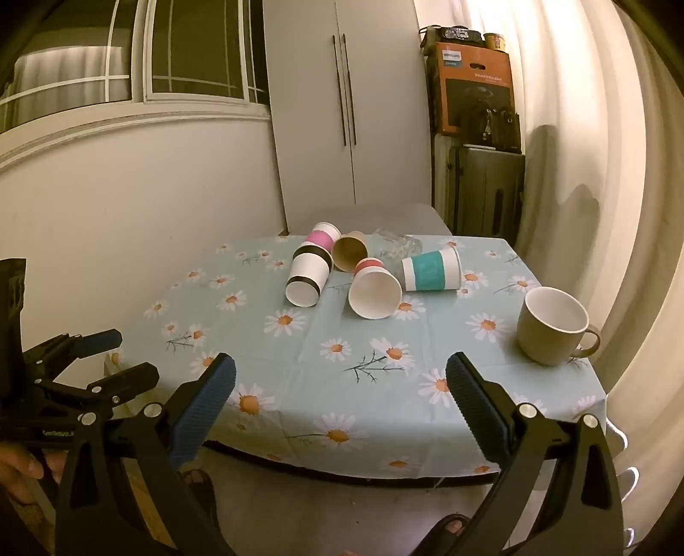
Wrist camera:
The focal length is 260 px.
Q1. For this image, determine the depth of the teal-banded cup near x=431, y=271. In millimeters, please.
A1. 387 millimeters

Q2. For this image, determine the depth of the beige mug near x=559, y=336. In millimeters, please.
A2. 210 millimeters

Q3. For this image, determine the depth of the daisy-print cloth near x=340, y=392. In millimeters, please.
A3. 272 millimeters

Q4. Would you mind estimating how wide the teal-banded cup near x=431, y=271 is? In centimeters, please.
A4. 6.1 centimeters

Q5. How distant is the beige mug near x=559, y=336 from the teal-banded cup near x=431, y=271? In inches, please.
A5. 8.6 inches

